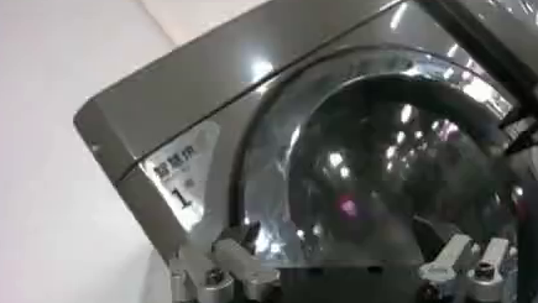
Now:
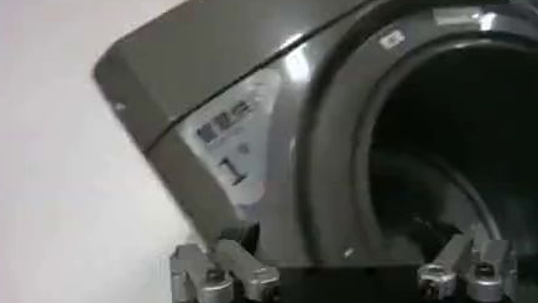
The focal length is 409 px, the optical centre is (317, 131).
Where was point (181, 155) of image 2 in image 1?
[143, 185]
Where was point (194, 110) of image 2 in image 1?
[153, 151]
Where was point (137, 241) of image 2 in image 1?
[108, 246]
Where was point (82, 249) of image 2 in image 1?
[57, 253]
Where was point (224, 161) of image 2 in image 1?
[174, 191]
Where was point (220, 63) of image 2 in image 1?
[175, 115]
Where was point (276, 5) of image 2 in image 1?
[220, 67]
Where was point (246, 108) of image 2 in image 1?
[192, 151]
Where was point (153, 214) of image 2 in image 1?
[123, 222]
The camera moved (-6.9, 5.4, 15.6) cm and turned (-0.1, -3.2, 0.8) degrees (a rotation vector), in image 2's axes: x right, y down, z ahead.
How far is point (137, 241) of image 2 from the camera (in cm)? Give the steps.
In image 1: (108, 246)
Lens distortion: small
With the camera's turn undone = (108, 246) rotated by (0.1, 3.2, -0.8) degrees = (138, 245)
Shift in y = 245 − 241 = 4 px, too small to triangulate
Estimated depth ≈ 104.7 cm
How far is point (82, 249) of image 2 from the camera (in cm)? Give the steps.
In image 1: (57, 253)
Lens distortion: small
With the camera's turn undone = (57, 253) rotated by (0.1, 3.2, -0.8) degrees = (90, 252)
Shift in x = 90 − 82 = 8 px, too small to triangulate
Estimated depth ≈ 102.0 cm
